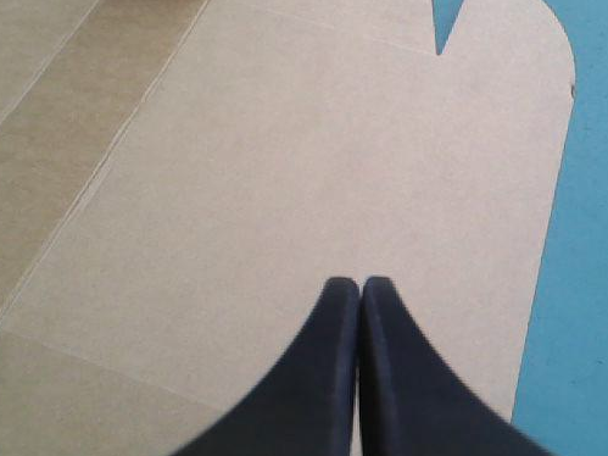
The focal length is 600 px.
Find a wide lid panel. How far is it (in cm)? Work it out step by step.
Position in the image: (305, 142)
Edge pixels: (119, 143), (545, 226)
Size in the image = sqrt((545 - 119)**2 + (226 - 143)**2) = 434 px
True size ~ 28.2 cm
Depth = focal length * true size / size in the image = 600 * 28.2 / 434 = 39.0 cm
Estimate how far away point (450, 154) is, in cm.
40.5
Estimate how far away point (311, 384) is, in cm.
8.0
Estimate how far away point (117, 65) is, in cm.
44.4
